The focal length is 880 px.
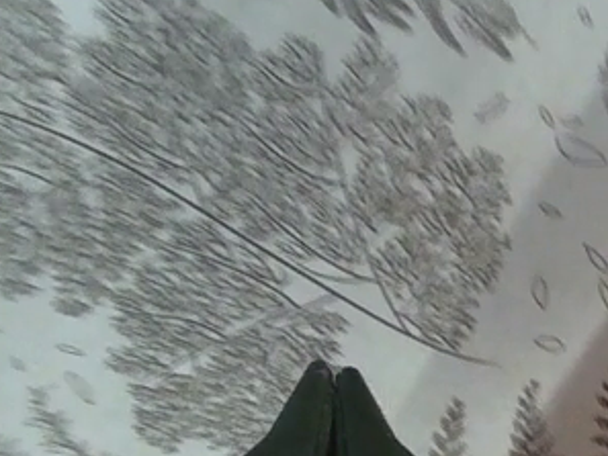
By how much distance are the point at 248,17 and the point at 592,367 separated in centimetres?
10.8

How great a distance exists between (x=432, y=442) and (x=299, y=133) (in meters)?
0.078

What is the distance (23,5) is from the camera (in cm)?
20.1

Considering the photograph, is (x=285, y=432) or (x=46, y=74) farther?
(x=46, y=74)

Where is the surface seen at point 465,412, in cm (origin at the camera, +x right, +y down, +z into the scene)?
(3.8, 4.3, 20.0)

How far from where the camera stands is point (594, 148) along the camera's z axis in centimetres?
18.6

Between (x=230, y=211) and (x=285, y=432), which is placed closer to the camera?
(x=285, y=432)

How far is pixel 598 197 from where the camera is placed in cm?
18.7

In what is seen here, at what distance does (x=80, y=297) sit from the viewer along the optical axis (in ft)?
0.693

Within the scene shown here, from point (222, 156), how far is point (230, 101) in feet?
0.041

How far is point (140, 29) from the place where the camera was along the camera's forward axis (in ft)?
0.650

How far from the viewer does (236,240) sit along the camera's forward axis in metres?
0.203

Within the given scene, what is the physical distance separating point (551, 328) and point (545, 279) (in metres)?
0.011

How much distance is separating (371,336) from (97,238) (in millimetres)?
68

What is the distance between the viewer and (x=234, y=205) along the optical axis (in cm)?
20.1

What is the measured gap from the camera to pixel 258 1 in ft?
0.632

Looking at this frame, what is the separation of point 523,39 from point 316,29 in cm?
4.4

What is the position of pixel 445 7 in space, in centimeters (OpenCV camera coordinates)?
(3.0, -4.6, 18.6)

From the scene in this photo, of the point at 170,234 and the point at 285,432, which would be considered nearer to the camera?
the point at 285,432

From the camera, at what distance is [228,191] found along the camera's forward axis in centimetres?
20.1

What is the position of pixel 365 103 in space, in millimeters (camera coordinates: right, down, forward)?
(14, -27, 192)
